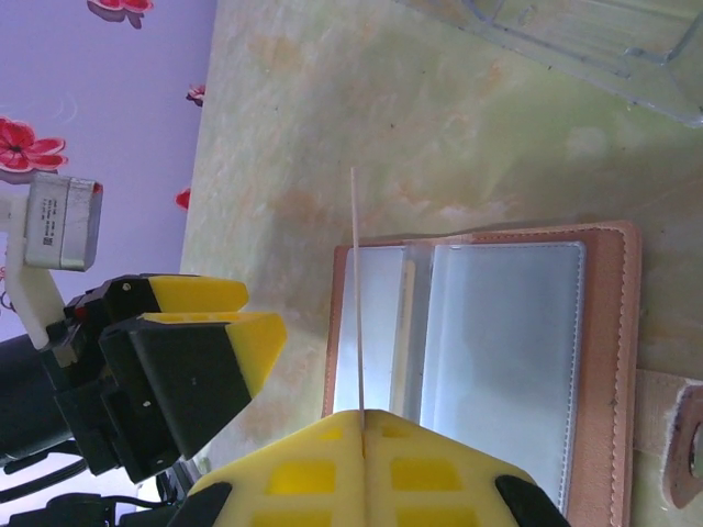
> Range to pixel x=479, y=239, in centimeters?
16.9
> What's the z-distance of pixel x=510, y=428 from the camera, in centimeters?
14.8
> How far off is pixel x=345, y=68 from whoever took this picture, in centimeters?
28.1
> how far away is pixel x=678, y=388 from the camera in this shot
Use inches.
4.3
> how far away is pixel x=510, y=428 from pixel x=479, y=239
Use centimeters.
7.0
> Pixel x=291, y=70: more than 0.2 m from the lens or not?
Yes
